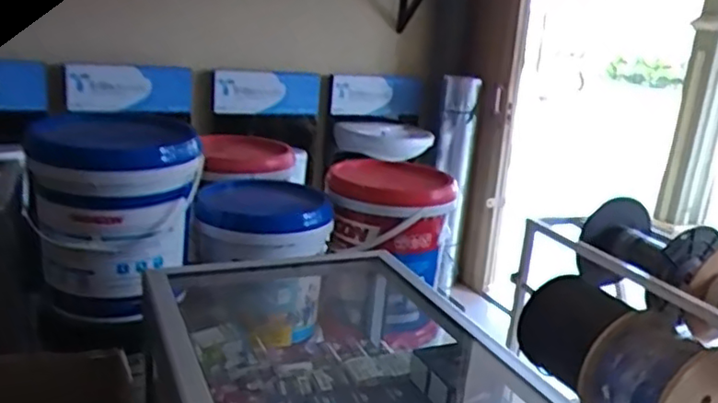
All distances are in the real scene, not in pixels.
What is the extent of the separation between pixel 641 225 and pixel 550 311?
0.448 meters

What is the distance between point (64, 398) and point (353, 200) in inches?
29.29

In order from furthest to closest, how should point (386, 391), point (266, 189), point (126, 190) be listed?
1. point (266, 189)
2. point (126, 190)
3. point (386, 391)

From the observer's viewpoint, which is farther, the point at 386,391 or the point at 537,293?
the point at 537,293

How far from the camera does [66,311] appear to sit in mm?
1250

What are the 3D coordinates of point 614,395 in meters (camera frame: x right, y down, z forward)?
(0.654, 0.496, 1.621)

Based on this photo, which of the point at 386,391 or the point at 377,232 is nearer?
the point at 386,391

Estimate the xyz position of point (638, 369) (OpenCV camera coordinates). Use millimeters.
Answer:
(704, 423, 1596)

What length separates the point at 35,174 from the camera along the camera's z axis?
1145mm

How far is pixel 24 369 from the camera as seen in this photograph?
1.009 metres

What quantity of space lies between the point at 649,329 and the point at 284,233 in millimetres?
1027

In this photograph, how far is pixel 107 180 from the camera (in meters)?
1.092

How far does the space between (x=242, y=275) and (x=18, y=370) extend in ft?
1.291

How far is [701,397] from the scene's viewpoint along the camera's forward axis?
1.536m

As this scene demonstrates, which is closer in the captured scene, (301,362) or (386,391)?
(386,391)

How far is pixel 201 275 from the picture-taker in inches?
37.91

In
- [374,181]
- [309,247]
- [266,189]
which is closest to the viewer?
[309,247]

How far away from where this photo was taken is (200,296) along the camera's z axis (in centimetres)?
126.9

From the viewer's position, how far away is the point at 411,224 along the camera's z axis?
1.483m

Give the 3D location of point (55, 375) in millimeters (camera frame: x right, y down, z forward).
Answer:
(-490, 282, 1023)

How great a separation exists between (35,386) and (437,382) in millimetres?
658

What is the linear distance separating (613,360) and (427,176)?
2.330 ft

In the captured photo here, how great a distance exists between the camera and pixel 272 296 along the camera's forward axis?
140.0 centimetres
